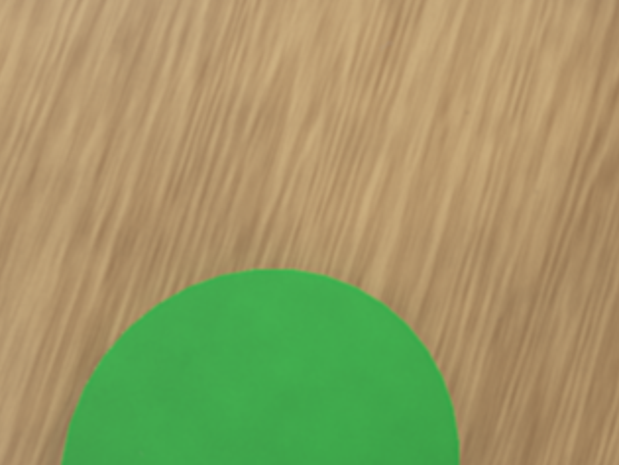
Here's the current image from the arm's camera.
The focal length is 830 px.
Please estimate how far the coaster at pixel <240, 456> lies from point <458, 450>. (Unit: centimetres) The distance is about 5.9 centimetres.
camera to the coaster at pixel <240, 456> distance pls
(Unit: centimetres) 21.1 centimetres or so.
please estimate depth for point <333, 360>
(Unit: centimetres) About 21.7 centimetres from the camera.
